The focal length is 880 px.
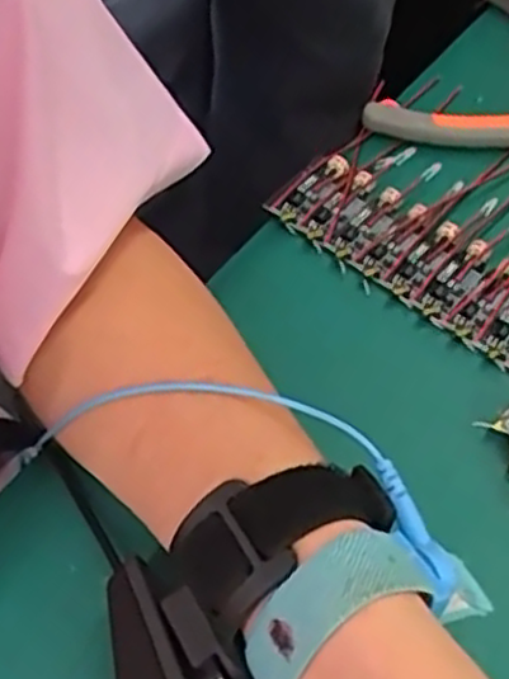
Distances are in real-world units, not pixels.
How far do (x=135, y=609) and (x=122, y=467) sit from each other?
0.144ft

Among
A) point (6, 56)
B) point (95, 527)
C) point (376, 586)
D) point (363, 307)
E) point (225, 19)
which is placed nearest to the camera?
point (376, 586)

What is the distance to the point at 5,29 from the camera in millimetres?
241

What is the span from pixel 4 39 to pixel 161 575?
17.2cm

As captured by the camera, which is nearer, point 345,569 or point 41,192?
point 345,569

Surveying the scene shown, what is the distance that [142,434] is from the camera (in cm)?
27.8

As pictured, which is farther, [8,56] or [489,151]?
[489,151]

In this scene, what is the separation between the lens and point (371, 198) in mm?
407

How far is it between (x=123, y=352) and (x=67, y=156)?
0.069 m

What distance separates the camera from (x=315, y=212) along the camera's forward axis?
403mm

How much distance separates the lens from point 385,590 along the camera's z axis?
21.9cm

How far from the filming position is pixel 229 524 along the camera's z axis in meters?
0.241

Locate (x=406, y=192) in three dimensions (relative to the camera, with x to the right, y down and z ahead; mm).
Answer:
(70, -68, 404)

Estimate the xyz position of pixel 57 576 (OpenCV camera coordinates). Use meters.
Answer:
(-0.071, 0.085, 0.318)

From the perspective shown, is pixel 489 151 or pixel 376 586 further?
pixel 489 151

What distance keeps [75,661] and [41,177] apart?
0.165 metres

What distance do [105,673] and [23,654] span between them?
3.1 centimetres

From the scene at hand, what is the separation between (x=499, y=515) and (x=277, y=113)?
2.250 ft

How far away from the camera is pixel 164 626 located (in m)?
0.263

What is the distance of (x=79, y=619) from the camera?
31.0 cm

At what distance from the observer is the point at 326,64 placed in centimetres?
89.8

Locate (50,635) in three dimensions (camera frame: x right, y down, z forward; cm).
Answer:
(-7.2, 10.3, 31.0)

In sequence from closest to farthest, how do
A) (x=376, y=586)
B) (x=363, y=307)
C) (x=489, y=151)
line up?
(x=376, y=586)
(x=363, y=307)
(x=489, y=151)
